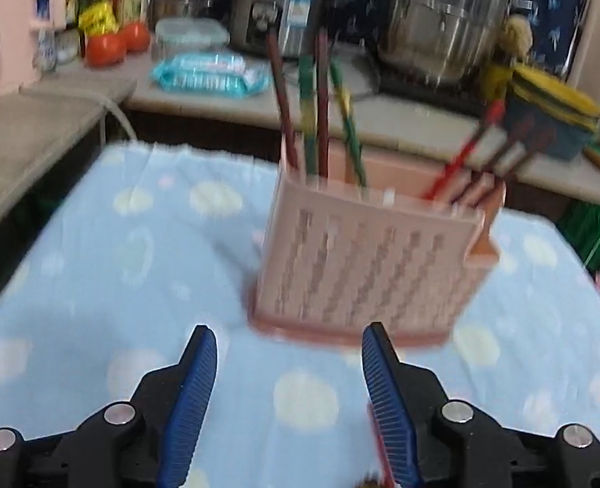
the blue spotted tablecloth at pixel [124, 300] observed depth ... 0.324 m
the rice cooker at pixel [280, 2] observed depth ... 0.775 m
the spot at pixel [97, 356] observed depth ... 0.278 m
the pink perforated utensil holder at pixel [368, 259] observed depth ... 0.284 m
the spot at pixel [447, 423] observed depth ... 0.075 m
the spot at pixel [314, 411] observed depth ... 0.287 m
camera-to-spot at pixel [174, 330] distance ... 0.314 m
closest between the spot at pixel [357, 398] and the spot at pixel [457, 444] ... the spot at pixel [457, 444]
